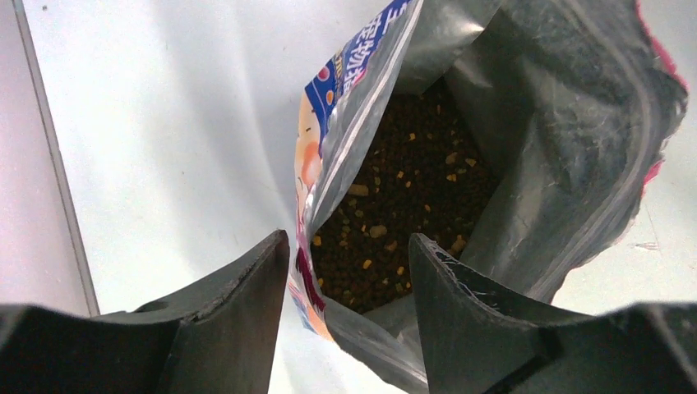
What's the z-distance of the spot at pixel (246, 335) from the camera?
A) 19.7 cm
B) 13.4 cm
C) 9.1 cm
=> C
I'm trying to tell which is farther from the camera, the spot at pixel (422, 135) or the spot at pixel (680, 372).
A) the spot at pixel (422, 135)
B) the spot at pixel (680, 372)
=> A
Does the spot at pixel (207, 231) fall at a range of less than 30 cm from the camera?
A) No
B) Yes
=> A
Is the separation between the spot at pixel (551, 268) and the camera under 9.6 cm?
A) Yes
B) No
=> B
Estimate how far from the lens the spot at pixel (325, 245) is.
A) 18.0 cm
B) 32.1 cm
=> B
what depth is the spot at pixel (634, 127) at
A) 22.7 cm
B) 15.9 cm
C) 11.1 cm
=> B
Say how far the spot at pixel (634, 127) is from the spot at pixel (207, 231).
A) 29.0 cm
B) 41.6 cm
=> B
